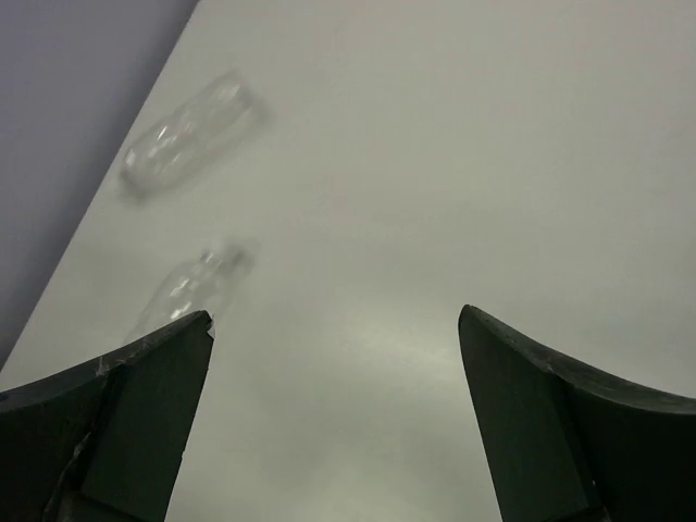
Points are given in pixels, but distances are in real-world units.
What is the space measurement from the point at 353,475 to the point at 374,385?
73 millimetres

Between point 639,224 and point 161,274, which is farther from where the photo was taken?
point 161,274

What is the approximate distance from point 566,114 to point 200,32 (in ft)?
1.935

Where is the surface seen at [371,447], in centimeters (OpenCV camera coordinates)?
(1.7, 15.0, 35.2)

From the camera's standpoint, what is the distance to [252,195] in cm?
51.0

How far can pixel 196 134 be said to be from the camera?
1.955 ft

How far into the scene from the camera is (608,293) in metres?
0.332

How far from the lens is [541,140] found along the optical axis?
404mm

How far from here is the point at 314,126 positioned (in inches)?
20.41

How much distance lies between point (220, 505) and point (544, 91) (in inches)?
19.53

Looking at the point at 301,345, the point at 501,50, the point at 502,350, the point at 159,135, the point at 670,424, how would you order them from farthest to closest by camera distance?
the point at 159,135, the point at 501,50, the point at 301,345, the point at 502,350, the point at 670,424

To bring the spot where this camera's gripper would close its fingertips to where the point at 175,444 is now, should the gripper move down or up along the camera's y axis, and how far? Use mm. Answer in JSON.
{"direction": "down", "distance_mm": 31}

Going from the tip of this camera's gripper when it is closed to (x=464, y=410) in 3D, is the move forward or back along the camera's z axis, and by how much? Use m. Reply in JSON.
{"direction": "forward", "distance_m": 0.187}

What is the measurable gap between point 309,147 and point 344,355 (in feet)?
0.833

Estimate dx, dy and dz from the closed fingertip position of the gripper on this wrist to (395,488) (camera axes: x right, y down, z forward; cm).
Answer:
(4.0, 15.6, 18.4)

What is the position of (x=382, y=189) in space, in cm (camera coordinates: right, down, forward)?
(3.3, -7.7, 44.7)

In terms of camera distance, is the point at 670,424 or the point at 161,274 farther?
the point at 161,274

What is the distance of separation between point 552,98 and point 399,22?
23.4 centimetres

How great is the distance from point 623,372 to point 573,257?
0.315ft

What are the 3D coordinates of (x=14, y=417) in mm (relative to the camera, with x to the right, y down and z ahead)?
(-51, 23, 65)

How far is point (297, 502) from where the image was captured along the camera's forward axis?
35.6 cm

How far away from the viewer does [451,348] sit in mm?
359

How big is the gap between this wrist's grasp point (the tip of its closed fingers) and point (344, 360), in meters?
0.249

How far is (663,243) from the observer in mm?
331

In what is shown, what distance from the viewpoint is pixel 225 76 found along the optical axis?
24.66 inches

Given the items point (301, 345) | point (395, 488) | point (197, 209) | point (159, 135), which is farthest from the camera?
point (159, 135)
